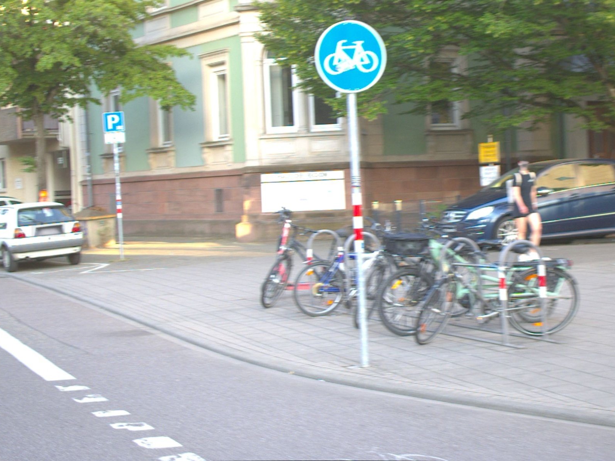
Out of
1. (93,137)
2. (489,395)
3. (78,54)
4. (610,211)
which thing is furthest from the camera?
(93,137)

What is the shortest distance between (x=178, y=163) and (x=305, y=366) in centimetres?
2664

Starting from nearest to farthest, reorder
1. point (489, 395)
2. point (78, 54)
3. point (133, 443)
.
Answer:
point (133, 443) → point (489, 395) → point (78, 54)

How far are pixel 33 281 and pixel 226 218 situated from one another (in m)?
10.5

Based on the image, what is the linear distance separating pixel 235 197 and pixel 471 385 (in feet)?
83.1

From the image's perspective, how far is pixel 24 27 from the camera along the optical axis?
31.7 metres

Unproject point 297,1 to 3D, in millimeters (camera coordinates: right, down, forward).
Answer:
(-202, -4562, 26406)

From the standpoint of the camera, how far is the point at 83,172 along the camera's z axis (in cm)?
4833

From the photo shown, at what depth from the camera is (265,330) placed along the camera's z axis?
1473cm

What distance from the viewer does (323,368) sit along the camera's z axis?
38.7 feet

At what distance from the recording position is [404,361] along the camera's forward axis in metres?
11.8

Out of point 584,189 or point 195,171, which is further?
point 195,171

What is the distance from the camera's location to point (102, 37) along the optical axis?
3440 centimetres

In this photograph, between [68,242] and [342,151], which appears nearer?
[68,242]

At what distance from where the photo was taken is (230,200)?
35.6 meters

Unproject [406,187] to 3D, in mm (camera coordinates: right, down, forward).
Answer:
(2498, -1079, 33314)

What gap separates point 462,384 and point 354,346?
2.74 m

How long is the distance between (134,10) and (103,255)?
6.80 metres

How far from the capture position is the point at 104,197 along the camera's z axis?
139 ft

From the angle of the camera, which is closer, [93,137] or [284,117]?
[284,117]

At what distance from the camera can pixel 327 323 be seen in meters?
15.1

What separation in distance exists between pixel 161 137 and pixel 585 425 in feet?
102

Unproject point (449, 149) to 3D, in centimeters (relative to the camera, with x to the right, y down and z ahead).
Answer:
(366, -208, 3402)
